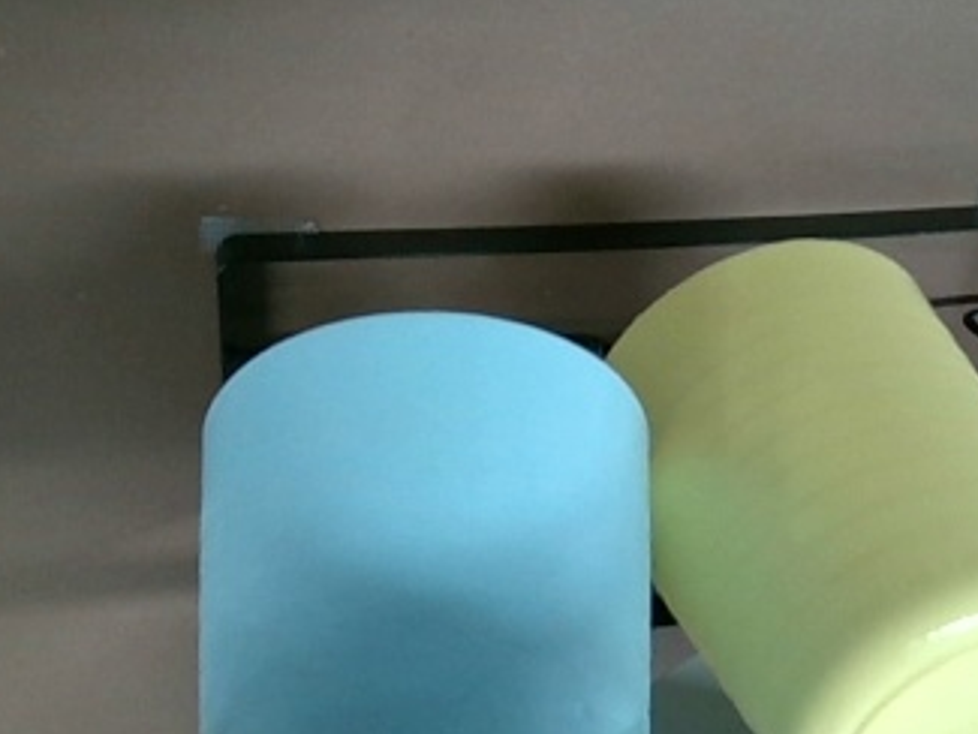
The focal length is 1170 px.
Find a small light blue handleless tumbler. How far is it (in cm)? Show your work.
Location: (422, 503)
Edges: (203, 675), (648, 675)
Size in the image = 648 - 203 = 445 px
Actual size ≈ 6.0 cm
Depth = focal length × actual size / size in the image = 1170 × 6.0 / 445 = 15.8 cm
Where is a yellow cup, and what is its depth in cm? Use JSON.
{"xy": [904, 615], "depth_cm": 17.1}
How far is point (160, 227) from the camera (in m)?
0.278
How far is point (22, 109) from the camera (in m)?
0.258
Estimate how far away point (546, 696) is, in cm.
14.4
